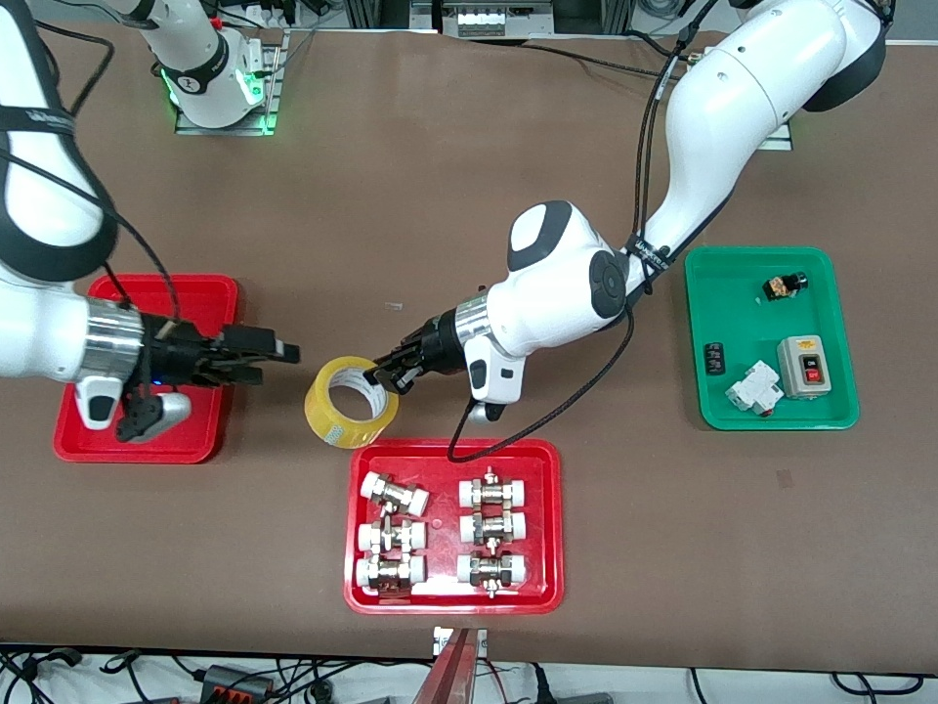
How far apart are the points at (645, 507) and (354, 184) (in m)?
0.794
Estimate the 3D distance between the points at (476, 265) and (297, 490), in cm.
50.2
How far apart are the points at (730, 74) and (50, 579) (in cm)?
117.2
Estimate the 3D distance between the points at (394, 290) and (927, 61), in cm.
120.4
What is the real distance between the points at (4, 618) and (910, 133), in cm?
181.8
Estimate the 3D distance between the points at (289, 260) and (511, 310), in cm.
64.8
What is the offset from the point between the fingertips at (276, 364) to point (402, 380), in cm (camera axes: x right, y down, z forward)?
16.3, 1.9, -4.3
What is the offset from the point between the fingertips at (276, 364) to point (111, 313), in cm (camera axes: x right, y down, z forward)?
-11.0, -5.3, -16.9
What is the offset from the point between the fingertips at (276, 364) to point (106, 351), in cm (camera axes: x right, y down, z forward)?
-11.0, -1.6, -17.9
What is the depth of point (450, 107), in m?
1.279
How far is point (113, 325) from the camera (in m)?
0.627
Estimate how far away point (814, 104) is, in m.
0.754
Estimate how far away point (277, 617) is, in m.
0.978
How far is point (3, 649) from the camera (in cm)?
97.2
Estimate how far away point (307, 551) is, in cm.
101.0
